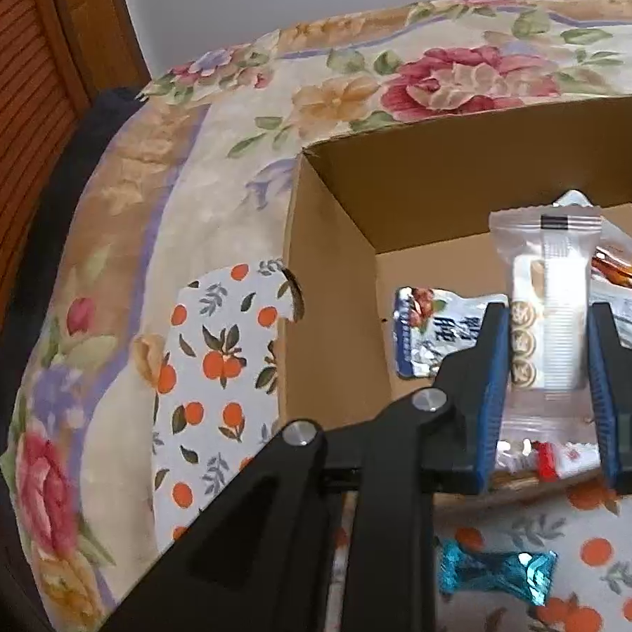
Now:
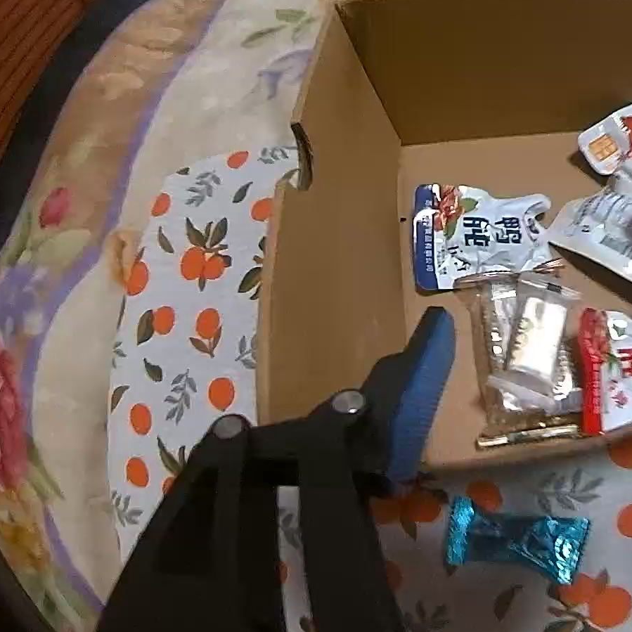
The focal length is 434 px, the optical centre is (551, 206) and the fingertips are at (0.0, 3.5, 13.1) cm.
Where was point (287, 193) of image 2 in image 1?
[287, 323]
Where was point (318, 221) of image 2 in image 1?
[314, 336]
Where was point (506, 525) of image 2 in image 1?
[486, 559]
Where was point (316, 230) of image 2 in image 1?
[311, 347]
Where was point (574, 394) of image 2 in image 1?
[532, 455]
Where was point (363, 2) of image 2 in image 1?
[326, 144]
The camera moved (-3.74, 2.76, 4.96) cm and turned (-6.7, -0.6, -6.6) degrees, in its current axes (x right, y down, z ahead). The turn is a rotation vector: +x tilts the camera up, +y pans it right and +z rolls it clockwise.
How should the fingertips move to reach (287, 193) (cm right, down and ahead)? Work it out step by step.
In image 1: (287, 323)
Lens distortion: too large to triangulate
Estimated depth ~ 13.7 cm
Right of the camera ~ -9.6 cm
Down from the camera ~ -0.5 cm
Offset = (right, down, depth) - fingertips = (-9.6, -0.5, 13.7) - (0.0, 3.5, 13.1) = (-9.6, -4.0, 0.6) cm
Would the fingertips close on that exact spot? no
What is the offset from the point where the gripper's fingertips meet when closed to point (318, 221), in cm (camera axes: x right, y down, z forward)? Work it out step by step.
In image 1: (314, 336)
Lens distortion: too large to triangulate
Estimated depth ~ 15.7 cm
Right of the camera ~ -9.4 cm
Down from the camera ~ 0.6 cm
Offset = (right, down, depth) - fingertips = (-9.4, 0.6, 15.7) - (0.0, 3.5, 13.1) = (-9.4, -2.9, 2.6) cm
Would the fingertips close on that exact spot? no
